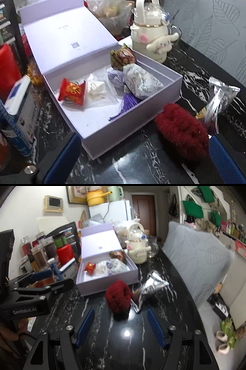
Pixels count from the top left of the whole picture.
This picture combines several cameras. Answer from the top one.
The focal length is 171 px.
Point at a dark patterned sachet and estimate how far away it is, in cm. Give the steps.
Position in the image: (122, 56)
Edge pixels: (110, 64), (132, 52)
Apparent size = √((132 - 110)² + (64 - 52)²) = 25 px
Real size ≈ 5.6 cm
Depth = focal length × real size / apparent size = 171 × 5.6 / 25 = 38.3 cm
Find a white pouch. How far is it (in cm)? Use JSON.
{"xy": [95, 90], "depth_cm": 34.3}
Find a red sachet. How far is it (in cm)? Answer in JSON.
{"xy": [72, 90], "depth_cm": 32.1}
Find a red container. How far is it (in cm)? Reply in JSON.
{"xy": [1, 71], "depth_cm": 25.9}
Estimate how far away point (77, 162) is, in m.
0.243
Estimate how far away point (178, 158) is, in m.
0.251
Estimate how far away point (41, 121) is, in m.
0.308
